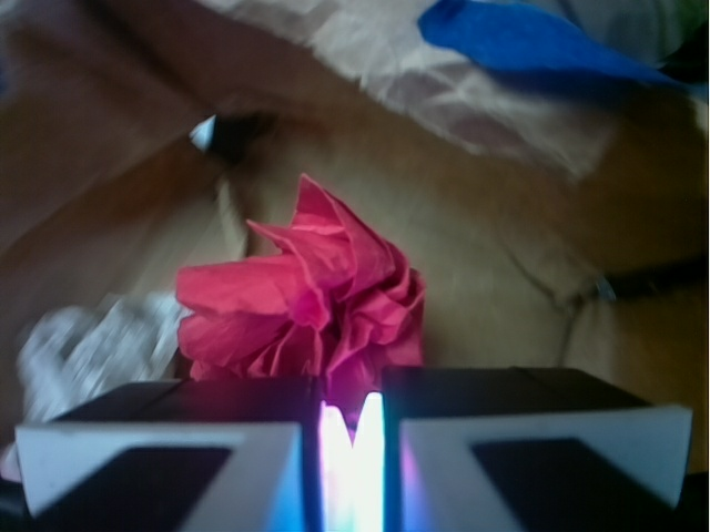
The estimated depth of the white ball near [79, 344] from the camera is 11 centimetres.
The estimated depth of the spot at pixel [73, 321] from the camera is 11 centimetres.
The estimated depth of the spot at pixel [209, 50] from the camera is 9 centimetres.
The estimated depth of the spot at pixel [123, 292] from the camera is 15 centimetres.
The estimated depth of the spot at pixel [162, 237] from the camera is 16 centimetres.
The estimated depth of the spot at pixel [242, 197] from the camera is 16 centimetres.
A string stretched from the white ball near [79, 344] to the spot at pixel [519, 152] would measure 13 centimetres.
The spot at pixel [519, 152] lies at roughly 6 centimetres from the camera.
